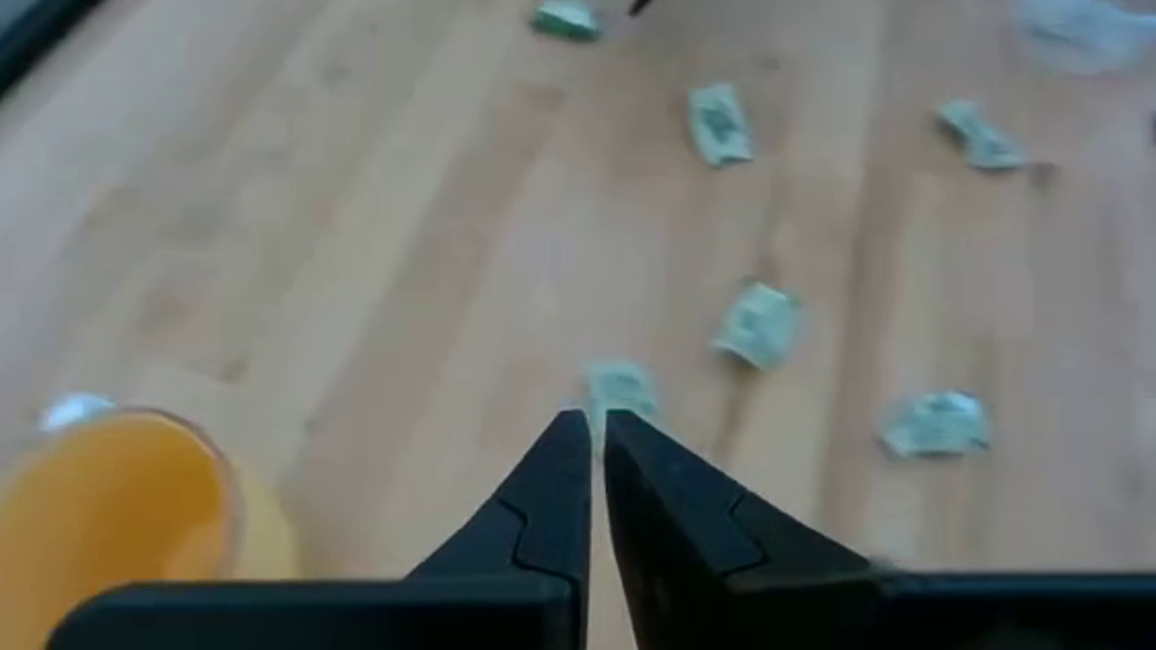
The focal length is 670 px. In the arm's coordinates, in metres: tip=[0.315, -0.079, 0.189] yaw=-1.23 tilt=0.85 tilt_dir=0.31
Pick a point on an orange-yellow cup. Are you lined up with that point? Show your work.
Orange-yellow cup: at (125, 505)
Going straight down, the gripper lands at: (537, 585)
Offset right in the picture ≈ -0.151 m
Offset up in the picture ≈ 0.018 m
Picture right, in the arm's axes = (cos(yaw), sin(yaw)) = (cos(-1.23), sin(-1.23)) = (0.334, -0.942)
Picture up, in the arm's axes = (-sin(yaw), cos(yaw)) = (0.942, 0.334)
Move = offset right × picture right + offset up × picture up = -0.151 × (0.334, -0.942) + 0.018 × (0.942, 0.334) = (-0.033, 0.148) m
New position = tip + move = (0.315, -0.079) + (-0.033, 0.148) = (0.282, 0.069) m
Length of the move = √((-0.033)² + 0.148²) = 0.152 m
Lined up (within 0.02 m)? 0.152 ≥ 0.02, so no
